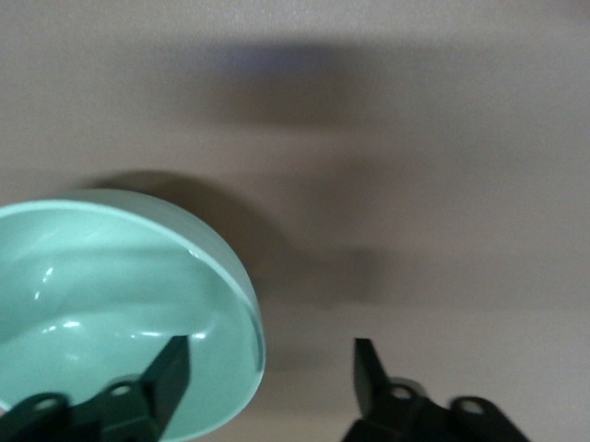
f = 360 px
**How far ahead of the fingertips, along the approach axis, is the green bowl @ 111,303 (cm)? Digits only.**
2.7

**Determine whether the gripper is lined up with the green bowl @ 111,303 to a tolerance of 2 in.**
no

